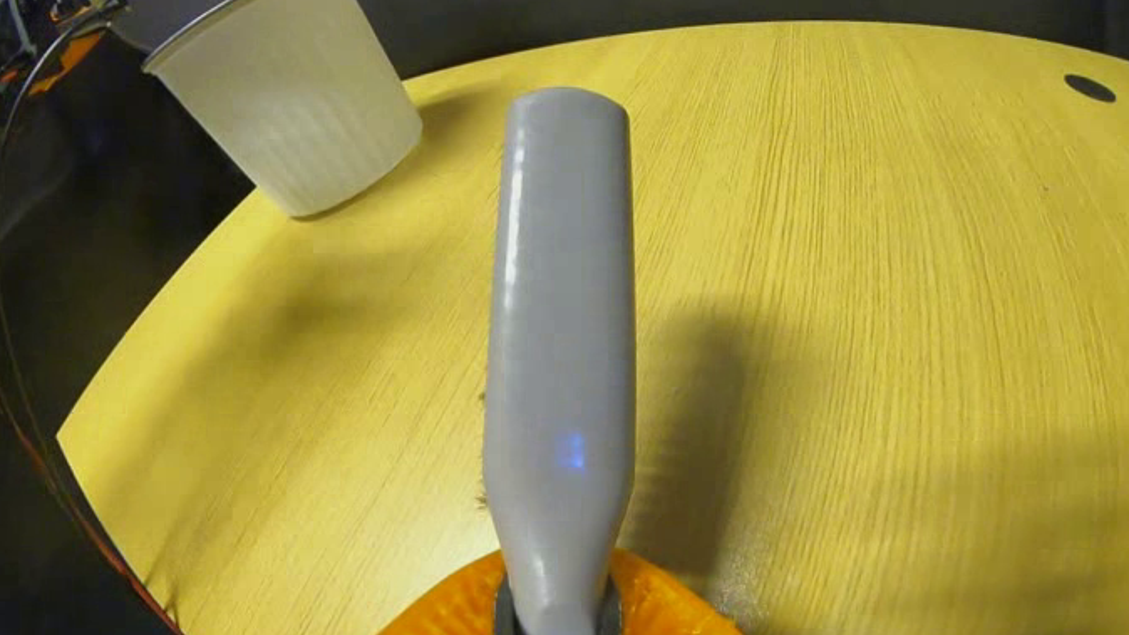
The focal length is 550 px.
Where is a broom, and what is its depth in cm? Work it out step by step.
Location: (558, 354)
Edge pixels: (486, 394), (633, 399)
Size in the image = sqrt((633 - 486)**2 + (399 - 394)**2) = 147 px
Physical size ~ 2.9 cm
Distance = focal length * physical size / size in the image = 550 * 2.9 / 147 = 10.9 cm
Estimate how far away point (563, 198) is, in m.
0.112
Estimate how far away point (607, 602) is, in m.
0.106
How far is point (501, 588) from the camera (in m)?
0.109
